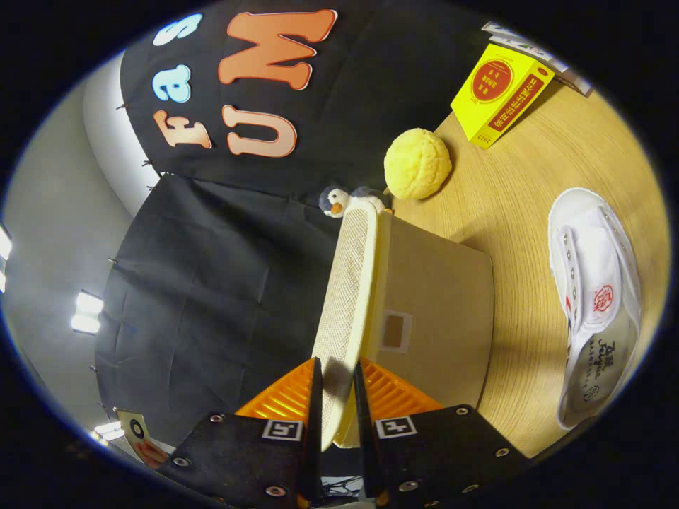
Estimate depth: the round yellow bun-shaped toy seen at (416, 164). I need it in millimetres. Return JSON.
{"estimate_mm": 377}
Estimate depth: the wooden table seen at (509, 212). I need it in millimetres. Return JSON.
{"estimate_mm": 247}
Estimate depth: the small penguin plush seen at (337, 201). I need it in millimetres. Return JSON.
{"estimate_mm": 644}
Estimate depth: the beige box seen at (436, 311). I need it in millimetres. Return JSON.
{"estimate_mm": 187}
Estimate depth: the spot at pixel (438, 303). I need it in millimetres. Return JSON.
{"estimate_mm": 192}
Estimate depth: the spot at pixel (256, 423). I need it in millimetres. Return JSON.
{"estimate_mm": 57}
